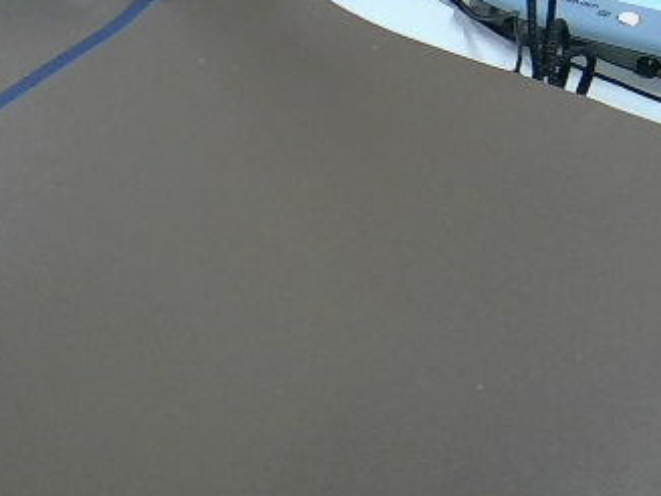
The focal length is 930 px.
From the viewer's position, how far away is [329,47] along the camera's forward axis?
0.544 meters

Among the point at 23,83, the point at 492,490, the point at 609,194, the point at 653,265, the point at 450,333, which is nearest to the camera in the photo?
the point at 492,490

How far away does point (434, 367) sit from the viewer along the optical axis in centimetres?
37.1

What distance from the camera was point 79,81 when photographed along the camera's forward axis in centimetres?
51.2

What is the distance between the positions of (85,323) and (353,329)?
0.366ft

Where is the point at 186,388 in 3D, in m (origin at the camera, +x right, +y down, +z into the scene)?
(-0.056, 0.055, 0.357)

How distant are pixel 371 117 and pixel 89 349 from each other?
0.203 metres

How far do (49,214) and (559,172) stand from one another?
0.803 feet

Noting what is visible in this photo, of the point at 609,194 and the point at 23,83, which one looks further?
the point at 23,83

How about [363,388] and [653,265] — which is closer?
[363,388]

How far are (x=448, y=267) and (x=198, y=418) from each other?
13.3cm

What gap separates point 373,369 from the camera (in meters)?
0.369

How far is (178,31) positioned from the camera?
552 mm

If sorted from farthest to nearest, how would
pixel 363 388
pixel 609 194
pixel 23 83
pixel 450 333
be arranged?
pixel 23 83 > pixel 609 194 > pixel 450 333 > pixel 363 388

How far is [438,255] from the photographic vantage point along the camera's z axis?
42.0cm

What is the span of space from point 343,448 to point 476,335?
8.0cm

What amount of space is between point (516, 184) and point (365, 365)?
13.8cm

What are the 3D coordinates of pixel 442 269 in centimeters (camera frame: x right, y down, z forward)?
(4.8, 1.0, 41.3)

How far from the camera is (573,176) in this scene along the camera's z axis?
46.5 centimetres

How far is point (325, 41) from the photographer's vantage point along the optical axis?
548mm

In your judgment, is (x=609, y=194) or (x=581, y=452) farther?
(x=609, y=194)

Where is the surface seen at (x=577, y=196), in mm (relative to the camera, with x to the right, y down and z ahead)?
(115, -23, 453)

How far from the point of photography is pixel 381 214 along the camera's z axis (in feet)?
1.437
